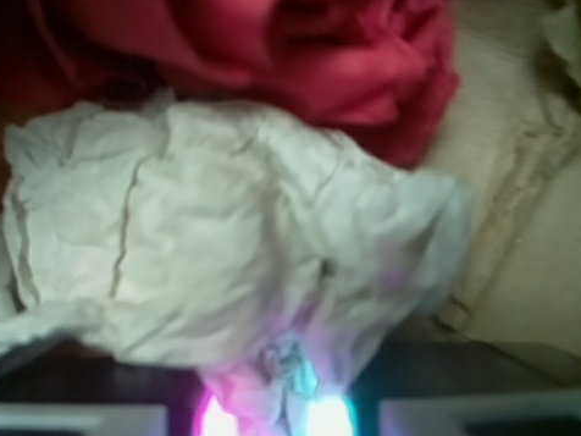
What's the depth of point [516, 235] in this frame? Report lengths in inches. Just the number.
2.5
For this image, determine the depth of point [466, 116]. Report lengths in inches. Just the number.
2.6
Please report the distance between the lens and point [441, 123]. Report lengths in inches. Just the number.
2.7
